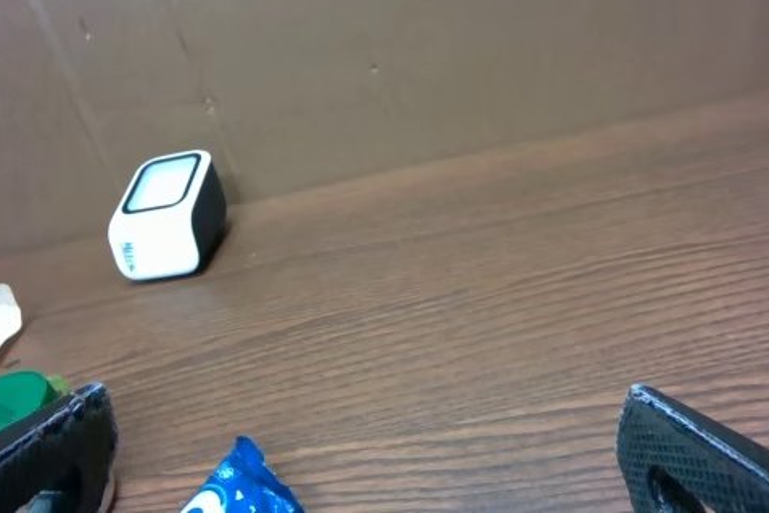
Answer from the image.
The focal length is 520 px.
Prompt: tcp to the green-lidded jar along the approach axis, how far
Measure in centimetres. Roughly is fine. Digits only.
Response: 13

Prompt: Which way should I jog the tool to line it up with the green-lidded jar, left or right?
Response: left

